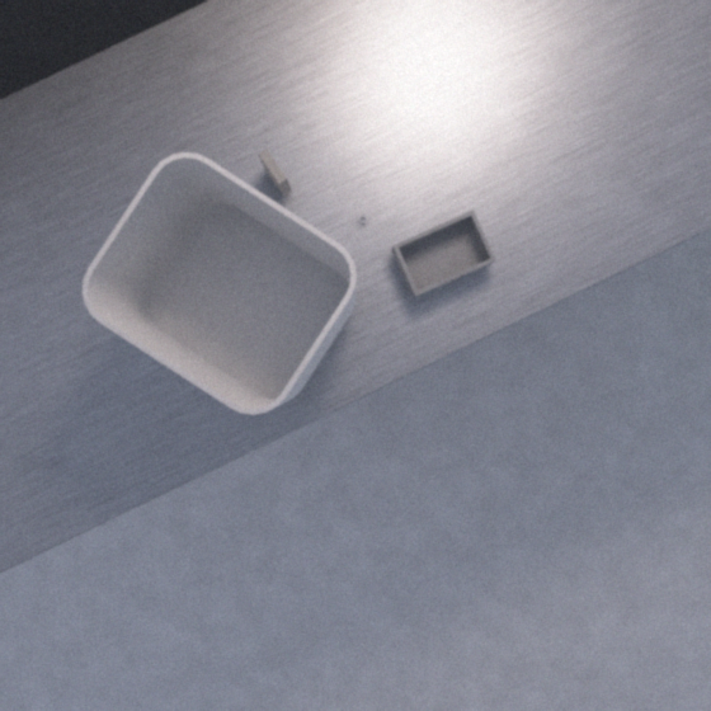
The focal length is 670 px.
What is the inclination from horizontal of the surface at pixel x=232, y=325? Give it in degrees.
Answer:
0°
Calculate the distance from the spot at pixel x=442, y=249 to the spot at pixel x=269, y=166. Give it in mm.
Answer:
223mm
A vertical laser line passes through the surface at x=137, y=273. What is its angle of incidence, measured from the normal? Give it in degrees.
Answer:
90°
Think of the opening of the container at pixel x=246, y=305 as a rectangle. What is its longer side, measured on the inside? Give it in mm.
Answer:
210mm
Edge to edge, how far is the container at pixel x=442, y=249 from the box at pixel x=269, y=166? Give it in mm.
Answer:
139mm
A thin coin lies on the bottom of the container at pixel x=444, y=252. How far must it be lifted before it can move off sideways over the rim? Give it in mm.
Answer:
28mm
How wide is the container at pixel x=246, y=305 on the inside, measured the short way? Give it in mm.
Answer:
174mm
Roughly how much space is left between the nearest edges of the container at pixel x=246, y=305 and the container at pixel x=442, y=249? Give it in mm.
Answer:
58mm
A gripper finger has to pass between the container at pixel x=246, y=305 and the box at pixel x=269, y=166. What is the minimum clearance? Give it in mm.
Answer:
37mm
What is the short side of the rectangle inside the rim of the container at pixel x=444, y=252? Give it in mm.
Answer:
55mm
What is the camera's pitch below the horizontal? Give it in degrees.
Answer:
89°
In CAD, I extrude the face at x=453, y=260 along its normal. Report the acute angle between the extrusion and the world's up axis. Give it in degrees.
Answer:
0°
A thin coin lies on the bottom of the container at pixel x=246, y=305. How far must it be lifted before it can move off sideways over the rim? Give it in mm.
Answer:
174mm
